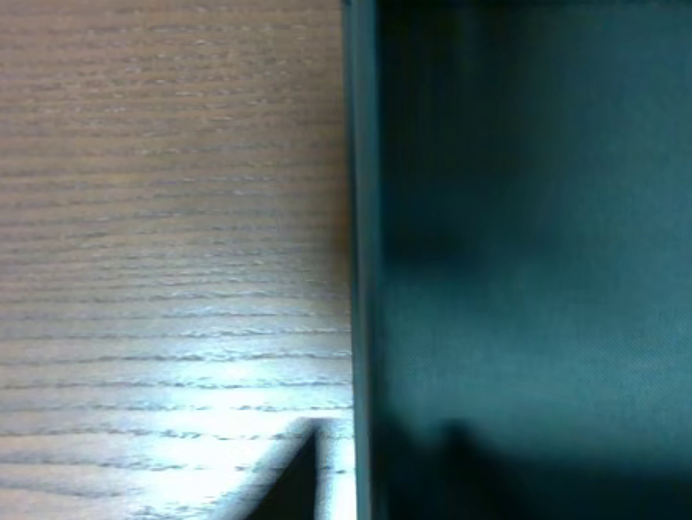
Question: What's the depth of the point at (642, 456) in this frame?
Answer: 150 mm.

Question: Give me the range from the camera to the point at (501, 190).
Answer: 145 mm.

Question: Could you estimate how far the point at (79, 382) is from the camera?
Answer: 154 mm.

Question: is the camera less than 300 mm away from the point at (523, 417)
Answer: Yes.

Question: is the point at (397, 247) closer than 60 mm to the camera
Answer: No.

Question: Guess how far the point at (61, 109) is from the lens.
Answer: 149 mm.

